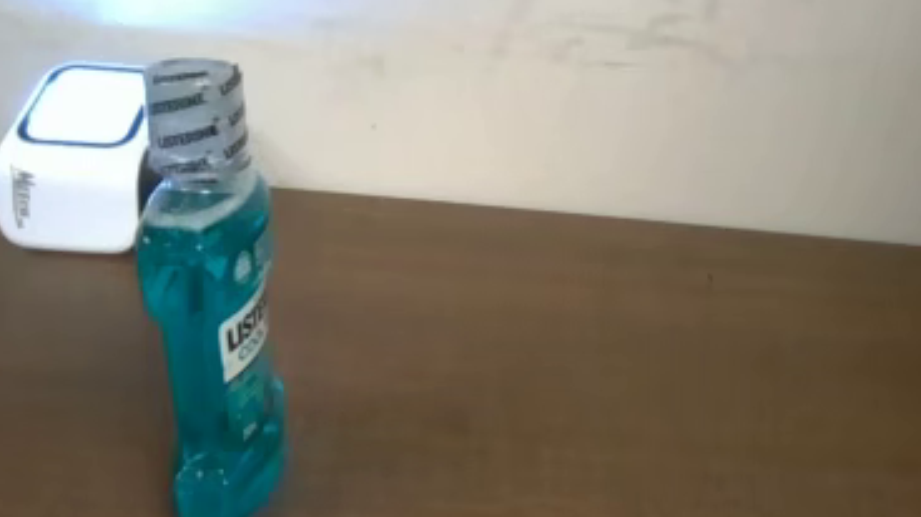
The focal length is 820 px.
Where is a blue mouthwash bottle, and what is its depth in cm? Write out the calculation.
Location: (204, 247)
Endpoints: (144, 299), (267, 291)
Size in the image = sqrt((267 - 144)**2 + (299 - 291)**2) = 123 px
Real size ~ 4.2 cm
Depth = focal length * real size / size in the image = 820 * 4.2 / 123 = 28.0 cm
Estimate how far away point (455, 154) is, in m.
0.623
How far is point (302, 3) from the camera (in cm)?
57.2
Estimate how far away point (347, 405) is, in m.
0.405
